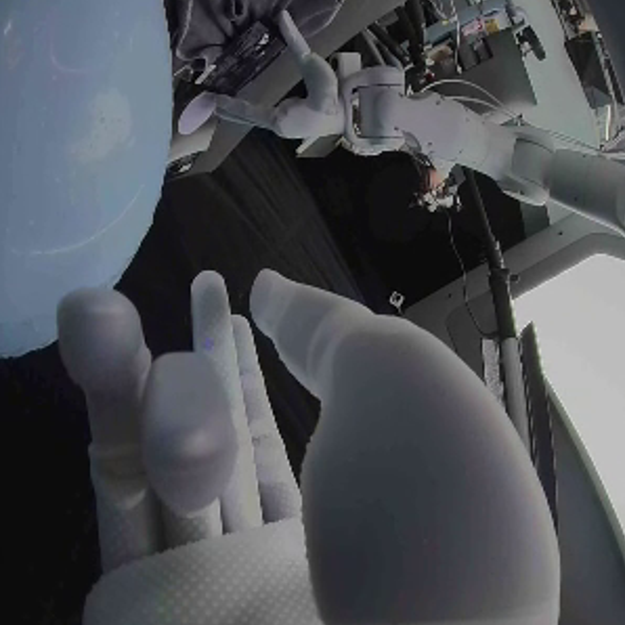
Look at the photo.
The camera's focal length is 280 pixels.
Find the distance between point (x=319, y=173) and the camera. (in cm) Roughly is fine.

304 centimeters

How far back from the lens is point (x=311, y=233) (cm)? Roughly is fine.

260 centimeters

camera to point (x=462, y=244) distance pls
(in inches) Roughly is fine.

109 inches

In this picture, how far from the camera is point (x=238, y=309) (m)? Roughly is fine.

1.14 meters

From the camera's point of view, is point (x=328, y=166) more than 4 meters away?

no

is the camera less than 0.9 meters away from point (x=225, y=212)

no

